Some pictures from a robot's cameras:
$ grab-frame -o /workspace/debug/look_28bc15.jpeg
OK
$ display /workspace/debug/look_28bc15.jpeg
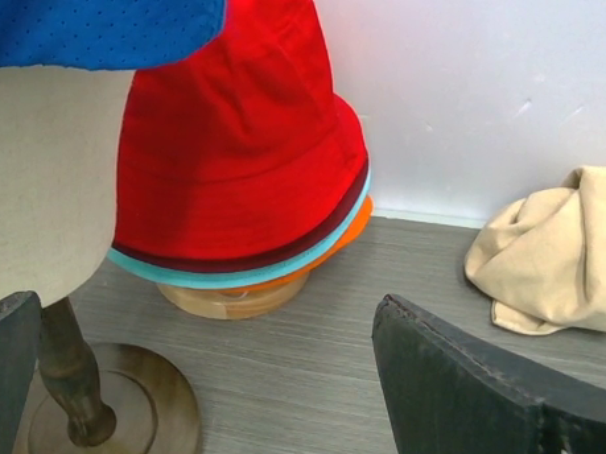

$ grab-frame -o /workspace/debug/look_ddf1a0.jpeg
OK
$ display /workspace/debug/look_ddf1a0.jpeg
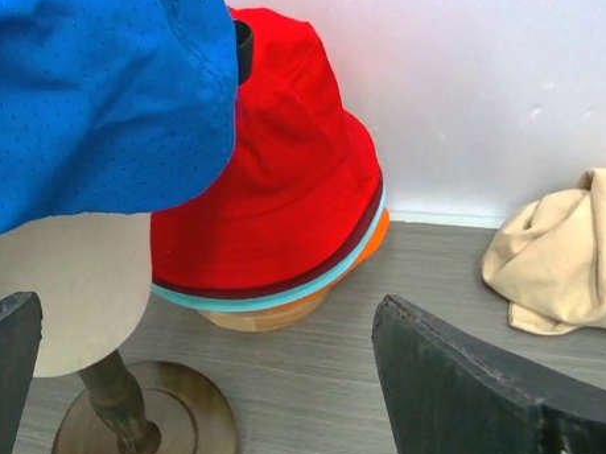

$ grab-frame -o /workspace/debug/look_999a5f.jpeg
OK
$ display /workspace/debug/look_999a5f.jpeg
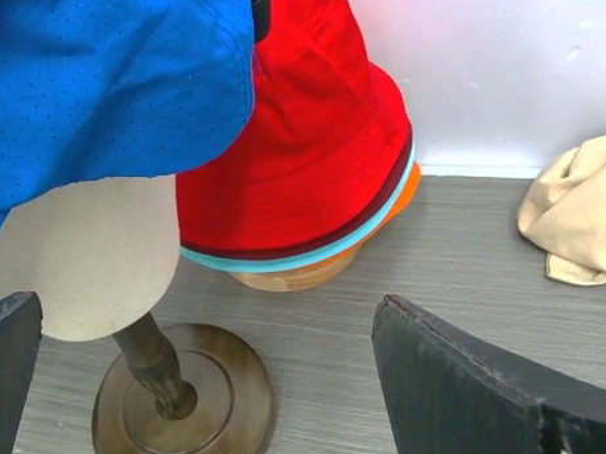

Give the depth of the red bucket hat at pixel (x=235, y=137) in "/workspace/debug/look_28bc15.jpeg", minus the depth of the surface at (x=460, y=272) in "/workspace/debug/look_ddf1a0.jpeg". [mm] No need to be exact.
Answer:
-218
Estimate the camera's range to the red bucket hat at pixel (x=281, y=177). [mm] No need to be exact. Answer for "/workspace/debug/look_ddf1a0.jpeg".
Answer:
400
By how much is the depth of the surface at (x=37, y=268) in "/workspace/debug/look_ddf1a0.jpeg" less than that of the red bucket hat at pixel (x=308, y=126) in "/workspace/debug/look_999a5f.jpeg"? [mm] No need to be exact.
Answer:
184
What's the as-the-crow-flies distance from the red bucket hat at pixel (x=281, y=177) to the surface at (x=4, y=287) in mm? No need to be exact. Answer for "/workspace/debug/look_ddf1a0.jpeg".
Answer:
226
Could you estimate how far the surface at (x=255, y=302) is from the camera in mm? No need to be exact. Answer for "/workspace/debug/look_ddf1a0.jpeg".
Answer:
440
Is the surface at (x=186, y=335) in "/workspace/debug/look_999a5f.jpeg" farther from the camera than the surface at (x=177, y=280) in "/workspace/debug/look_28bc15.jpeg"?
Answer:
Yes.
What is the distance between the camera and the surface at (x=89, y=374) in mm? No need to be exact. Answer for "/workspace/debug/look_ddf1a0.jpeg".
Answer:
332
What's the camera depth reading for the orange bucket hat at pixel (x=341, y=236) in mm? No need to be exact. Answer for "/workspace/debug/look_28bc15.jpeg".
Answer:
463
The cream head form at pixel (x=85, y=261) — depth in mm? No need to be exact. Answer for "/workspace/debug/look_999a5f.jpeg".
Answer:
237
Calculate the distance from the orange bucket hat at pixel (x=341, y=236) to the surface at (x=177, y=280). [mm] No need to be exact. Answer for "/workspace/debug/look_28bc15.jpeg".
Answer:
136
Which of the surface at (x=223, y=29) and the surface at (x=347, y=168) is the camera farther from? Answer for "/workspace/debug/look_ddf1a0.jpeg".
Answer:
surface at (x=347, y=168)
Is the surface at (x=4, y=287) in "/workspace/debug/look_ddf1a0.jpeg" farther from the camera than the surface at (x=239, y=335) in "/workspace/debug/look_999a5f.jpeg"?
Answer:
No.
